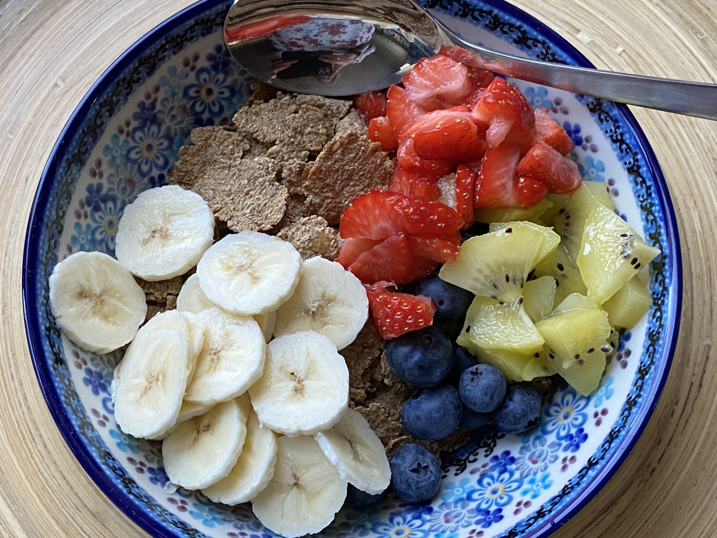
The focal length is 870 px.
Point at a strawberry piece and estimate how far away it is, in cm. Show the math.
Position in the image: (446, 136)
Endpoints: (404, 130), (484, 142)
Span in pixels = sqrt((484 - 404)^2 + (142 - 130)^2) = 81 px
Physical span ≈ 2.5 cm
Distance = focal length * physical span / span in pixels = 870 * 2.5 / 81 = 26.9 cm
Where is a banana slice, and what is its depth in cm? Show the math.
Position in the image: (151, 382)
Endpoints: (135, 436), (167, 330)
Span in pixels = sqrt((167 - 135)^2 + (436 - 330)^2) = 111 px
Physical span ≈ 3.3 cm
Distance = focal length * physical span / span in pixels = 870 * 3.3 / 111 = 25.9 cm
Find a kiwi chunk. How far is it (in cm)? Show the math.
Position in the image: (500, 260)
Endpoints: (449, 282), (556, 234)
Span in pixels = sqrt((556 - 449)^2 + (282 - 234)^2) = 117 px
Physical span ≈ 3.6 cm
Distance = focal length * physical span / span in pixels = 870 * 3.6 / 117 = 26.8 cm
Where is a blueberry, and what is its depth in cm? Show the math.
Position in the image: (414, 473)
Endpoints: (407, 445), (421, 500)
Span in pixels = sqrt((421 - 407)^2 + (500 - 445)^2) = 57 px
Physical span ≈ 1.7 cm
Distance = focal length * physical span / span in pixels = 870 * 1.7 / 57 = 25.9 cm
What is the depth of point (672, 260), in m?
0.26
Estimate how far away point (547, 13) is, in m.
0.31
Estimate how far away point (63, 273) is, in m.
0.26
